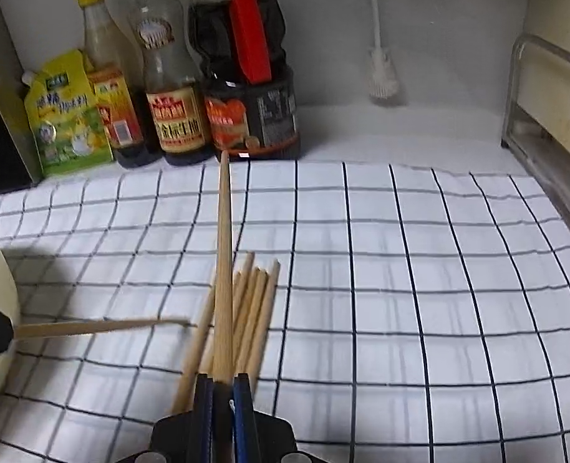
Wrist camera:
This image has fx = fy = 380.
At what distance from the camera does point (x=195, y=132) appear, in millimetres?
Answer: Approximately 429 millimetres
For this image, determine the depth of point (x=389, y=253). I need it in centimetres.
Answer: Approximately 30.4 centimetres
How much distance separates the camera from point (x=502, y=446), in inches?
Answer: Approximately 6.8 inches
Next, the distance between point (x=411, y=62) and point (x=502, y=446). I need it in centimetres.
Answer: Approximately 41.8 centimetres
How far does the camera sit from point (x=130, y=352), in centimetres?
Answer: Approximately 24.1 centimetres
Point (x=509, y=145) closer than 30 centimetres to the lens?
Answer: No
